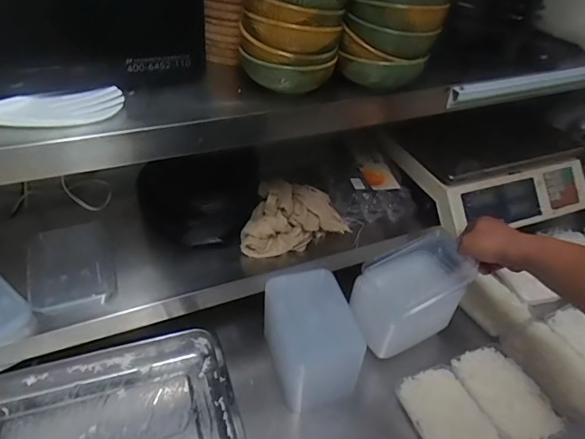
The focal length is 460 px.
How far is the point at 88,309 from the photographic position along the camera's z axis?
65.3cm

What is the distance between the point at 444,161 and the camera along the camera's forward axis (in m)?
0.86

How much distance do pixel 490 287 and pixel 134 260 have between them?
26.08 inches

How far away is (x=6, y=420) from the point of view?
2.182 ft

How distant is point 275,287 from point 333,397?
0.625ft

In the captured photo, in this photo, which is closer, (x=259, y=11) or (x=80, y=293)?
(x=259, y=11)

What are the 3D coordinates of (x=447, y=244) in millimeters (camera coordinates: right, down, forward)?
(269, 44, 799)

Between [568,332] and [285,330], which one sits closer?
[285,330]

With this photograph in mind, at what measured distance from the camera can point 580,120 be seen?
1.04m

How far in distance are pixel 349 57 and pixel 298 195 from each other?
261 mm

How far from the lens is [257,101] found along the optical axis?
0.59 meters

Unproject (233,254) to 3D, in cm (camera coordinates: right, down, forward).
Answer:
(-9.8, 5.8, 76.6)

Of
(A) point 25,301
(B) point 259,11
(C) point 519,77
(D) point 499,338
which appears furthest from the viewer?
(D) point 499,338

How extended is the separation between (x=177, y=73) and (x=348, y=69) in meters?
0.22

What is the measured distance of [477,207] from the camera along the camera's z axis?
838 mm

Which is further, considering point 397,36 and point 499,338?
point 499,338

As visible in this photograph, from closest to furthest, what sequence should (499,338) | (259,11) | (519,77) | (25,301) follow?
(259,11) < (25,301) < (519,77) < (499,338)

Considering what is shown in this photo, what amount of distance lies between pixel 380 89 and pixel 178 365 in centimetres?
53.6

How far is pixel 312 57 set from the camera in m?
0.56

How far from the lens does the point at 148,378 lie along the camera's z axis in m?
0.74

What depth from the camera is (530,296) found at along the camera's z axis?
2.978ft

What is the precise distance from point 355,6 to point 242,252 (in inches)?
15.92

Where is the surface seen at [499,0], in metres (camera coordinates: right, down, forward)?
(0.298, -0.314, 0.662)
